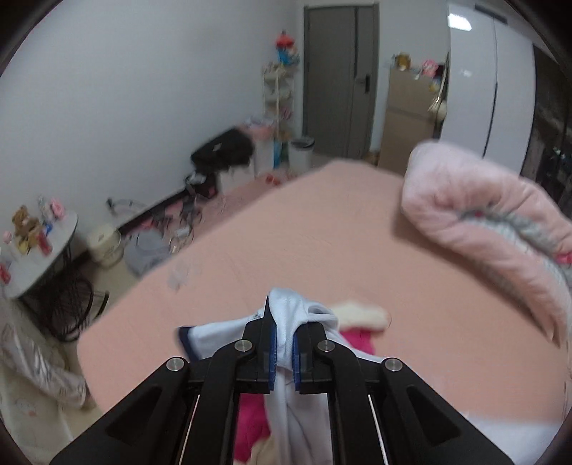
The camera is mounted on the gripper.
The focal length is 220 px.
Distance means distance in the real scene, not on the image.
Distance between the spot at [123, 379] and the spot at [393, 146] please
Roughly is fine.
=> 2.1 metres.
Distance between the spot at [407, 146] and the spot at [291, 126] please
Roughly is fine.
=> 1.3 metres.
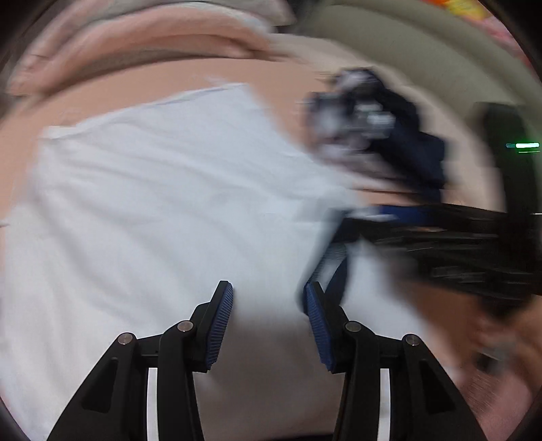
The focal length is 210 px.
Distance between the spot at [216, 209] and the spot at [142, 93] please
Roughly is fine.
=> 0.3 metres.
Distance between the spot at [367, 119] and the spot at [213, 246] please
Roughly is fine.
=> 0.2 metres.
